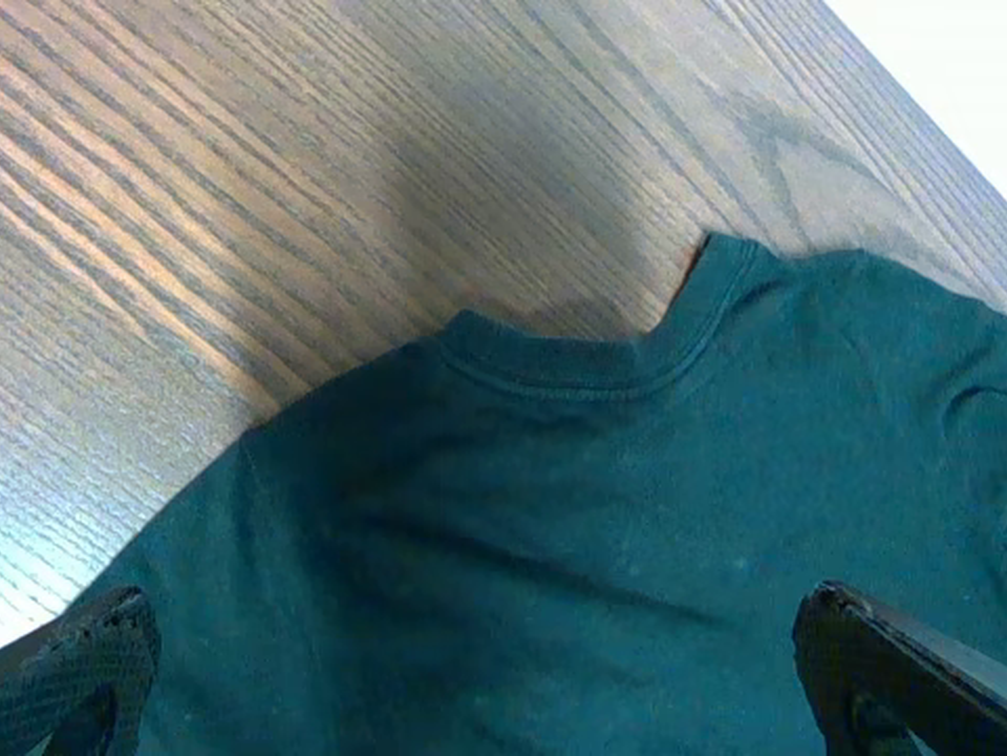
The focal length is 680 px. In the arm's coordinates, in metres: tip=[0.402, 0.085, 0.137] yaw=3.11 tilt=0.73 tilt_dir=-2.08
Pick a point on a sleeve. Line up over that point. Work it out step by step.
Sleeve: pixel (974, 376)
Spot straight below the gripper: (311, 548)
Error right in the picture ≈ 0.343 m
Error up in the picture ≈ 0.084 m
Picture right, in the arm's axes = (cos(yaw), sin(yaw)) = (cos(3.11), sin(3.11)) = (-1.000, 0.032)
Picture up, in the arm's axes = (-sin(yaw), cos(yaw)) = (-0.032, -1.000)
Move = error right × picture right + error up × picture up = 0.343 × (-1.000, 0.032) + 0.084 × (-0.032, -1.000) = (-0.346, -0.073) m
Goal = tip + move = (0.402, 0.085) + (-0.346, -0.073) = (0.056, 0.012) m
Length of the move = √((-0.346)² + (-0.073)²) = 0.354 m
Lined up before moving (within 0.02 m)? 0.354 ≥ 0.02, so no
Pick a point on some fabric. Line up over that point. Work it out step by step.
Fabric: pixel (489, 559)
Spot straight below the gripper: (311, 548)
Error right in the picture ≈ 0.065 m
Error up in the picture ≈ -0.005 m
Picture right, in the arm's axes = (cos(yaw), sin(yaw)) = (cos(3.11), sin(3.11)) = (-1.000, 0.032)
Picture up, in the arm's axes = (-sin(yaw), cos(yaw)) = (-0.032, -1.000)
Move = error right × picture right + error up × picture up = 0.065 × (-1.000, 0.032) + (-0.005) × (-0.032, -1.000) = (-0.065, 0.007) m
Goal = tip + move = (0.402, 0.085) + (-0.065, 0.007) = (0.337, 0.092) m
Length of the move = √((-0.065)² + 0.007²) = 0.065 m
Lined up before moving (within 0.02 m)? 0.065 ≥ 0.02, so no
